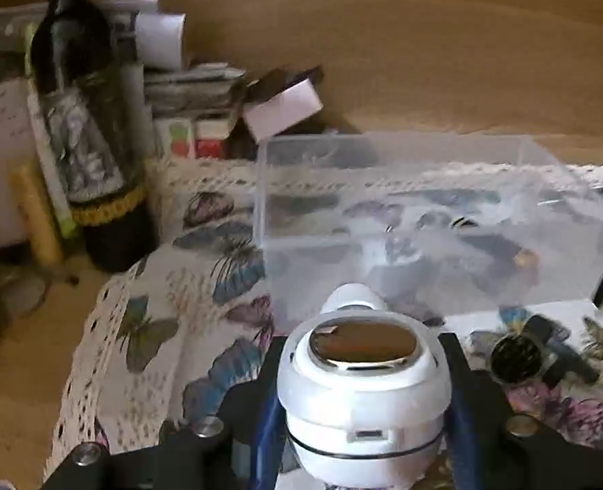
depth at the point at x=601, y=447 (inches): 6.8
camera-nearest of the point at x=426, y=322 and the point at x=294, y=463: point at x=294, y=463
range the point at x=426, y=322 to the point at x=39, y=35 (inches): 13.7
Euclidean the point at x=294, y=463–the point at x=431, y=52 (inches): 17.1
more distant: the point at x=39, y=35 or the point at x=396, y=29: point at x=396, y=29
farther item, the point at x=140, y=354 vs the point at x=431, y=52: point at x=431, y=52
